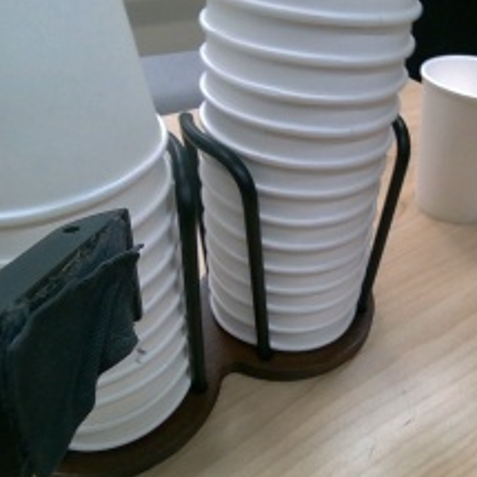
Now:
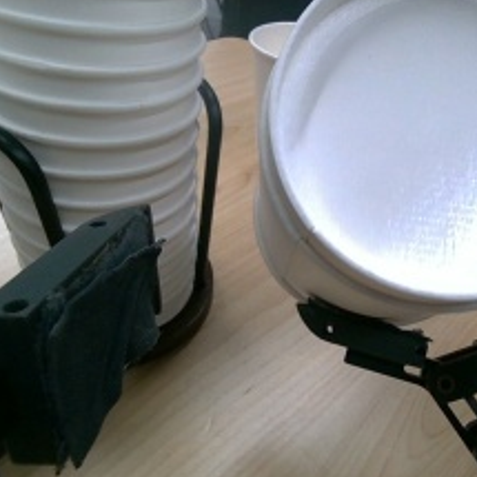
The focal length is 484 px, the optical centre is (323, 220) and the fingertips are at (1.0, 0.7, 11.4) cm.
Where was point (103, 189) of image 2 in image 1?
[303, 208]
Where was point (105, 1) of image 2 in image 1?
[334, 35]
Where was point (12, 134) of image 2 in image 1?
[234, 152]
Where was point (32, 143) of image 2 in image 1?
[250, 161]
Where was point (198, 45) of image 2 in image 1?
[401, 79]
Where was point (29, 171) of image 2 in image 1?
[245, 188]
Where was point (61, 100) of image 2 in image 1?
[281, 124]
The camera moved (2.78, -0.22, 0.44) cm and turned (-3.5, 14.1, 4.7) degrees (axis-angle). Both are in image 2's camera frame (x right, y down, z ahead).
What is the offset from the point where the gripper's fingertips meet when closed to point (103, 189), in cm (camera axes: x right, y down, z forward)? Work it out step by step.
Match in image 1: (303, 208)
Lens distortion: small
With the camera's turn undone = (303, 208) rotated by (3.5, -14.1, -4.7) degrees = (178, 184)
Disparity in x = 178 - 103 = 75 px
Pixels from centre = 178 - 323 = -145 px
Depth = (focal length * move right - pixels from centre * move ahead) / disparity = (484 * 2.78 - (-145) * 0.44) / 75 = (1345.52 - (-63.8)) / 75 = 1409.32 / 75 = 18.8 cm
Right of the camera = (x - centre x) * depth / focal length = (103 - 323) * 18.8 / 484 = -8.5 cm
Down from the camera = (y - centre y) * depth / focal length = (189 - 220) * 18.8 / 484 = -1.2 cm
From the fingertips = (right, down, depth) - fingertips = (-8.5, -1.2, 18.8) - (1.0, 0.7, 11.4) = (-9.5, -1.9, 7.4) cm
Between the fingers? no
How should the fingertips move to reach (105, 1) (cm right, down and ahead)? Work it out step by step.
Match in image 1: (334, 35)
Lens distortion: small
With the camera's turn undone = (334, 35) rotated by (3.5, -14.1, -4.7) degrees = (194, -1)
Disparity in x = 194 - 105 = 89 px
Pixels from centre = 194 - 323 = -129 px
Depth = (focal length * move right - pixels from centre * move ahead) / disparity = (484 * 2.78 - (-129) * 0.44) / 89 = (1345.52 - (-56.76)) / 89 = 1402.28 / 89 = 15.8 cm
Right of the camera = (x - centre x) * depth / focal length = (105 - 323) * 15.8 / 484 = -7.1 cm
Down from the camera = (y - centre y) * depth / focal length = (1 - 220) * 15.8 / 484 = -7.1 cm
From the fingertips = (right, down, depth) - fingertips = (-7.1, -7.1, 15.8) - (1.0, 0.7, 11.4) = (-8.1, -7.8, 4.4) cm
Between the fingers? no
